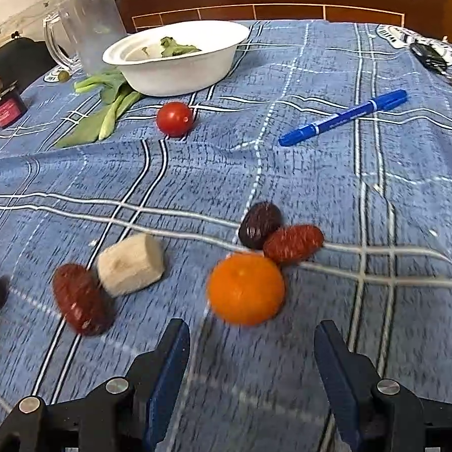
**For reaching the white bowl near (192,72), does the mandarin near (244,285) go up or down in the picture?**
up

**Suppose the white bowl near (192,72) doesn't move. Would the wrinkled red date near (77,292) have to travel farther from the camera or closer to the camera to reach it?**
farther

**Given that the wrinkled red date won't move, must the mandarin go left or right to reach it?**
left

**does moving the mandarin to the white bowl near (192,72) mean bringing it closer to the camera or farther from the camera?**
farther

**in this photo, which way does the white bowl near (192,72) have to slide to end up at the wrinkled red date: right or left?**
left

